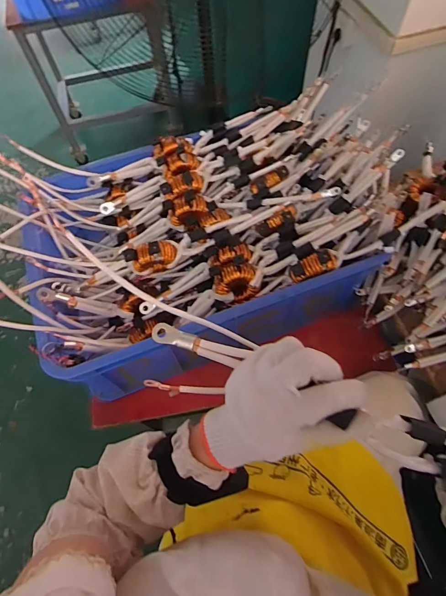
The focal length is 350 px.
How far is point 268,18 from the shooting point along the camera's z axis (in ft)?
4.875

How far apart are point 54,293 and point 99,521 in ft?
1.234

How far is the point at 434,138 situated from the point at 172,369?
1.587 metres

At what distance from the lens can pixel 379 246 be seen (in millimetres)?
582

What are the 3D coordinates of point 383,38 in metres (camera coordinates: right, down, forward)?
(0.513, -0.826, 1.118)

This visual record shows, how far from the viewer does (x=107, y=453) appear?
0.365 m

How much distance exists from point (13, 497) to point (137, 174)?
51.61 inches

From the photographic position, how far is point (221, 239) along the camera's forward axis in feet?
1.981

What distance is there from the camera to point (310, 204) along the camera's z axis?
67.6cm

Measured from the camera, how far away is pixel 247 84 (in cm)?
168.1

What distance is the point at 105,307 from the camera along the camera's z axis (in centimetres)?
64.5

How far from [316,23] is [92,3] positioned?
2.896 ft

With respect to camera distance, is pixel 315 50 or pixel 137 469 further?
pixel 315 50

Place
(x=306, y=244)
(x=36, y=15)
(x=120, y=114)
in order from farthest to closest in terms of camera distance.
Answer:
(x=120, y=114) → (x=36, y=15) → (x=306, y=244)

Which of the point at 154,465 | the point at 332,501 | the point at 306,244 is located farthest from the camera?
the point at 306,244

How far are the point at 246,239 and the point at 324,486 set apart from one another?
437 millimetres

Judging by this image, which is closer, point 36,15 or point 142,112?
point 36,15

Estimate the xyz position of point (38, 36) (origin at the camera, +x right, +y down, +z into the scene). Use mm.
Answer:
(-985, -1395, 1871)

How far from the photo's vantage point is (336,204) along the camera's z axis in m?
0.633

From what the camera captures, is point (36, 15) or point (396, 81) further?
point (36, 15)

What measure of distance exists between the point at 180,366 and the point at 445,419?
0.491 m

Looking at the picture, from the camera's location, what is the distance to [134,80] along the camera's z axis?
7.268ft

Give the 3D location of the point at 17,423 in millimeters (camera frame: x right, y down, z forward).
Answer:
(-834, 510, 1423)
